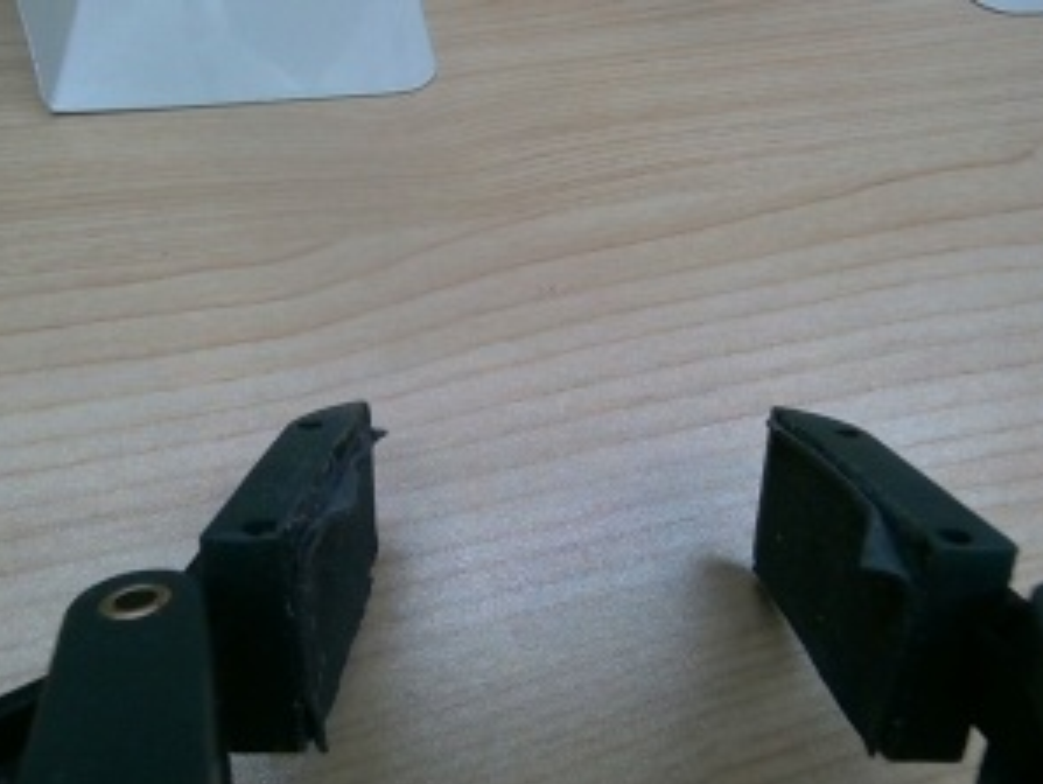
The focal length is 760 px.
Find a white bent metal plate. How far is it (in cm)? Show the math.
Position in the image: (131, 54)
Edge pixels: (33, 56), (432, 56)
Apparent size = 432 - 33 = 399 px
Physical size ~ 8.8 cm
Depth = focal length * physical size / apparent size = 760 * 8.8 / 399 = 16.8 cm
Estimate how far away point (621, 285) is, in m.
0.14
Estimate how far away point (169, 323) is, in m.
0.13
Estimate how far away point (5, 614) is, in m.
0.10
